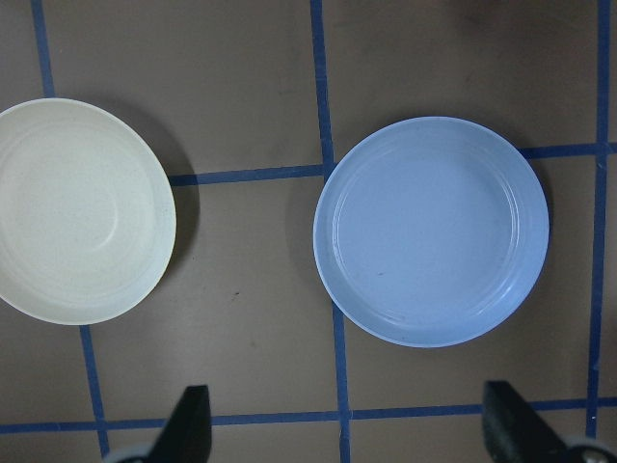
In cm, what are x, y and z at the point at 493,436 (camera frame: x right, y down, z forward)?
(5.7, 6.4, 13.9)

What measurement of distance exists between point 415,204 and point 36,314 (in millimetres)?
362

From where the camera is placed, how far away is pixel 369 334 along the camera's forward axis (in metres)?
0.427

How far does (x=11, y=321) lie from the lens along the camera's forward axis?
1.446ft

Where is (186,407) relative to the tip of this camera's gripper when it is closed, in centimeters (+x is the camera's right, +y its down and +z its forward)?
(-4.8, -0.7, -3.0)

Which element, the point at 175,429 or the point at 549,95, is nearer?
the point at 175,429

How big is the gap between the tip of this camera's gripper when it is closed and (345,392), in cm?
29.4

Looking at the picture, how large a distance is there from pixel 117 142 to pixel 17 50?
124mm

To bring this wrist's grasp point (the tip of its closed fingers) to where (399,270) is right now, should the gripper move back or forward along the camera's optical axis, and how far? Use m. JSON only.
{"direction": "forward", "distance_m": 0.251}

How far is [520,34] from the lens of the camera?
1.237 feet

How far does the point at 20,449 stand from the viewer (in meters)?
0.463

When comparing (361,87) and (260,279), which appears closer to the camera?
(361,87)

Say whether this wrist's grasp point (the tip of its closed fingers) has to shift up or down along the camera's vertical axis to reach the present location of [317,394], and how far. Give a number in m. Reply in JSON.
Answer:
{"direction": "down", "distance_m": 0.101}

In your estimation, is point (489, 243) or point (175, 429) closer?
point (175, 429)

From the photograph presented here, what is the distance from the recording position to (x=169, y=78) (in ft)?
1.300

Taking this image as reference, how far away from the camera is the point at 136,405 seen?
44.9 cm

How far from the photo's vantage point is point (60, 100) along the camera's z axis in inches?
14.98

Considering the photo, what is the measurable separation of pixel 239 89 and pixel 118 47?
4.45 inches

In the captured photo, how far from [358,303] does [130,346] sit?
0.226 metres

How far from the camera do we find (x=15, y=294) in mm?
417

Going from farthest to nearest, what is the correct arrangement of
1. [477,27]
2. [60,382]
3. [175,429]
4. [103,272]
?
1. [60,382]
2. [103,272]
3. [477,27]
4. [175,429]

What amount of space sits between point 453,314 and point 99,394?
14.01 inches

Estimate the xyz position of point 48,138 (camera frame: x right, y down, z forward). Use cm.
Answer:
(-23.5, -8.4, 40.1)

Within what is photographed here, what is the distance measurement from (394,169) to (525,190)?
11.2 centimetres

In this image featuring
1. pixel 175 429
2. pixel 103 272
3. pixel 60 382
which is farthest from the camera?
pixel 60 382

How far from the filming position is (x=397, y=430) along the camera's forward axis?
44.1 centimetres

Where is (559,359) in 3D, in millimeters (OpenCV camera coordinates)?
(235, 121, 422)
